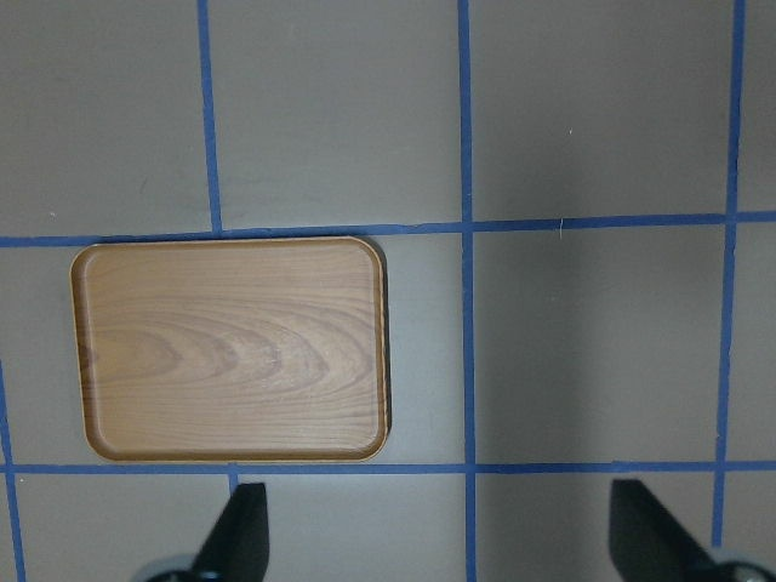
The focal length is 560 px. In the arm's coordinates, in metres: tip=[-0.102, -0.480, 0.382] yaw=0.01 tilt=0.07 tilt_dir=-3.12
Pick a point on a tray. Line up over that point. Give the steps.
Tray: at (227, 351)
Where the gripper would land: (432, 310)
Gap right in the image: about -0.202 m
Gap up in the image: about -0.041 m
Image right, in the arm's axes = (cos(yaw), sin(yaw)) = (cos(0.01), sin(0.01)) = (1.000, 0.010)
Image up, in the arm's axes = (-sin(yaw), cos(yaw)) = (-0.010, 1.000)
Move = gap right * image right + gap up * image up = -0.202 * (1.000, 0.010) + (-0.041) * (-0.010, 1.000) = (-0.202, -0.043) m
Goal = tip + move = (-0.102, -0.480) + (-0.202, -0.043) = (-0.304, -0.523) m
Length of the move = sqrt((-0.202)^2 + (-0.043)^2) = 0.207 m
Lined up before moving (within 0.02 m)? 0.207 >= 0.02, so no
